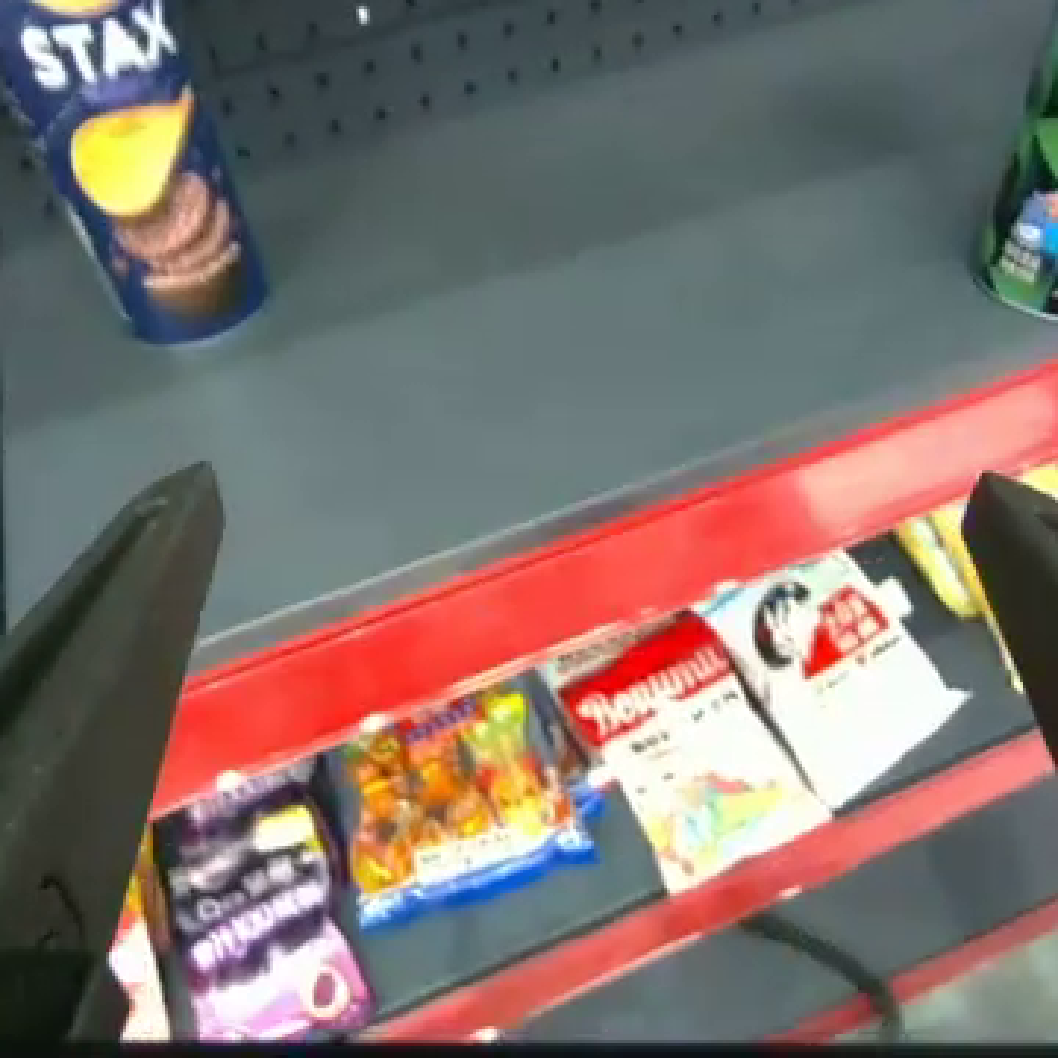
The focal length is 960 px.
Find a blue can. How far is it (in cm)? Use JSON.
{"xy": [89, 57], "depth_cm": 30.8}
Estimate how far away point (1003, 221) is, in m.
0.350
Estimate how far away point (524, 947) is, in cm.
61.9
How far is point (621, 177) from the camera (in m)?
0.445
